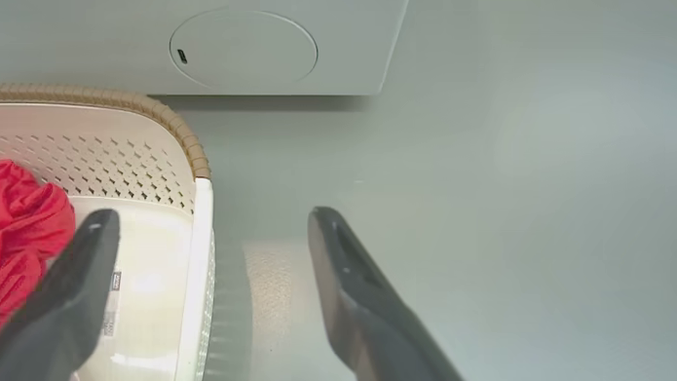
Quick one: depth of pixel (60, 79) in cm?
38.2
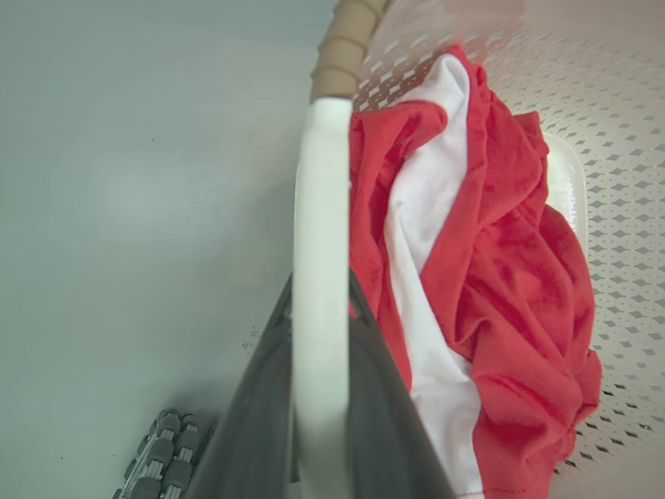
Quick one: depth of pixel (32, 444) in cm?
33.8
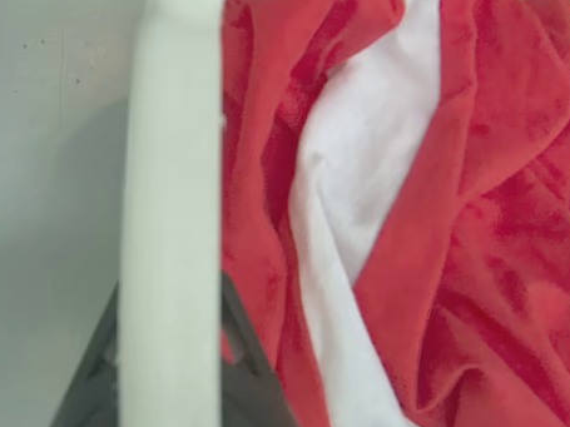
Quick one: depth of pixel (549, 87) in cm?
16.5
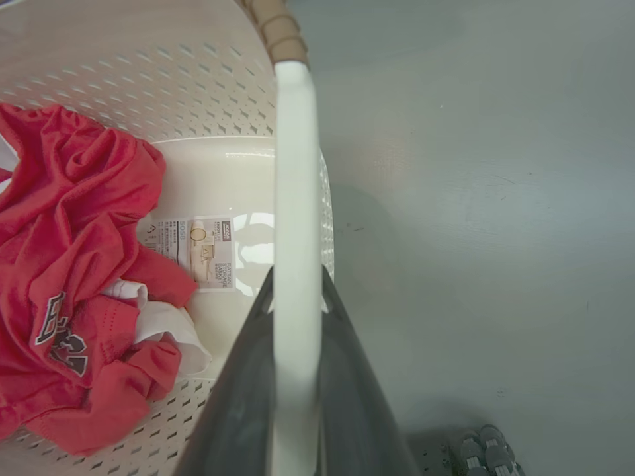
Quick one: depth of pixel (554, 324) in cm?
32.5
